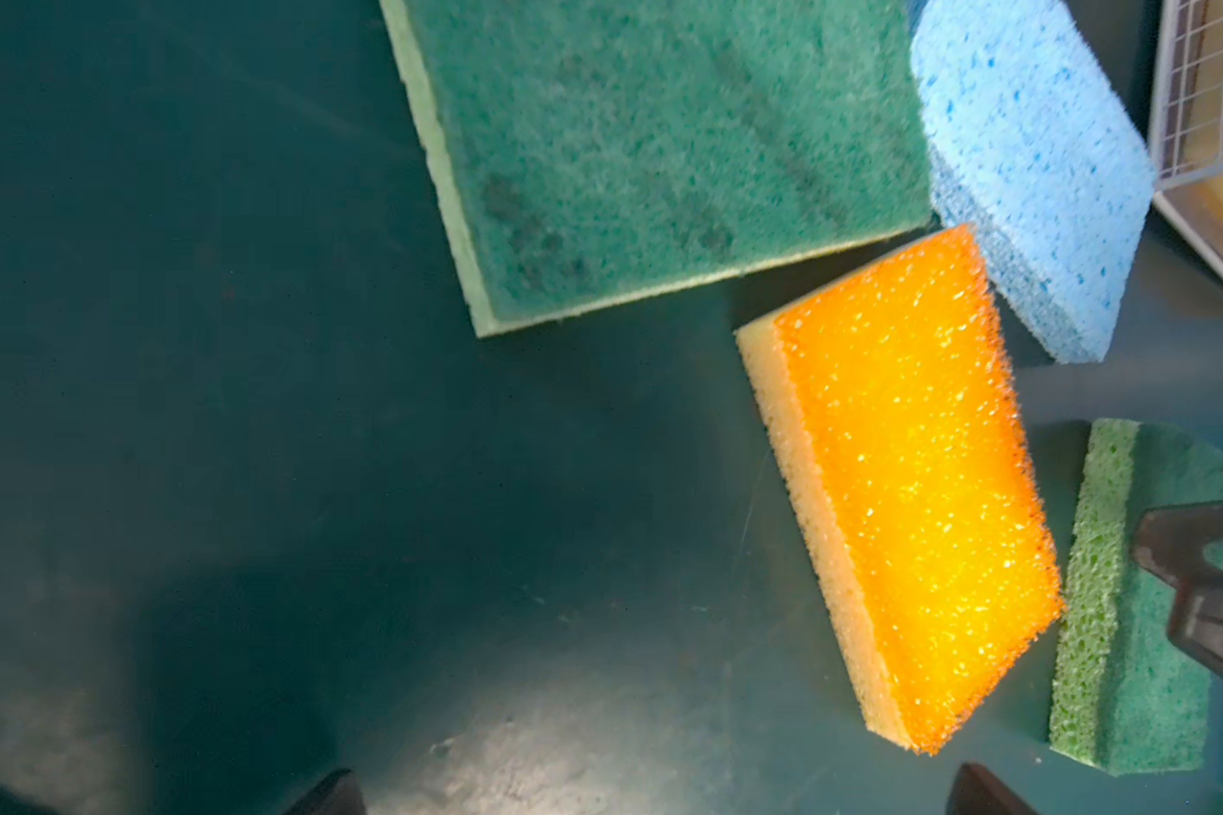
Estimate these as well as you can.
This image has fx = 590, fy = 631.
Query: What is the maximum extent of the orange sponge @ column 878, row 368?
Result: 10.6 cm
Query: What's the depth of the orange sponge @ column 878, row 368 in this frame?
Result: 13.4 cm
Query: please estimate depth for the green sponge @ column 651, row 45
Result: 10.5 cm
